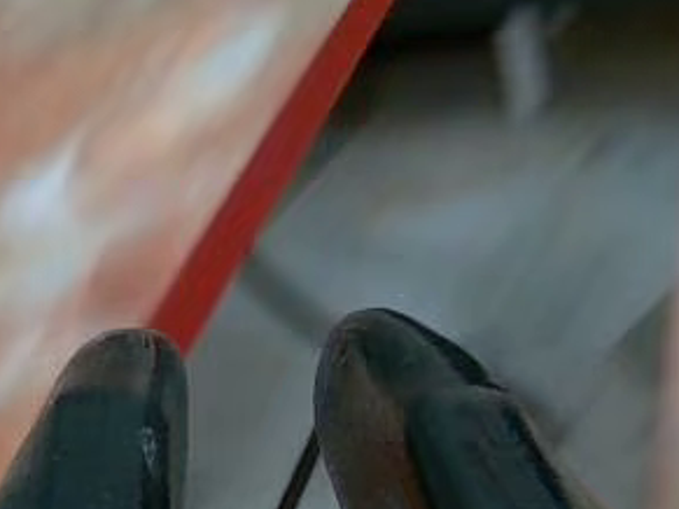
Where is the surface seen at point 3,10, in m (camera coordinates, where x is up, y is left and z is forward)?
(0.104, 0.143, 0.389)

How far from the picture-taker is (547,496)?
0.222ft

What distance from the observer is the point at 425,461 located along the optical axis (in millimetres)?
70

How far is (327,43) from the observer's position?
28.1 centimetres

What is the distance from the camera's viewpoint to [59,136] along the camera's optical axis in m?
0.280

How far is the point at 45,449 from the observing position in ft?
0.230

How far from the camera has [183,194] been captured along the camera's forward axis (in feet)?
0.776

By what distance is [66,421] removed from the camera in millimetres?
73

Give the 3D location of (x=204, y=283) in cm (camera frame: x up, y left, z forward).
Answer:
(-0.7, 3.2, 21.8)

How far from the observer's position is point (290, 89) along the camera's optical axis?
0.263m

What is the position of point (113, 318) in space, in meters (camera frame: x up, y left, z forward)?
(-0.014, 0.050, 0.202)

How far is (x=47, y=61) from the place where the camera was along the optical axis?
12.91 inches
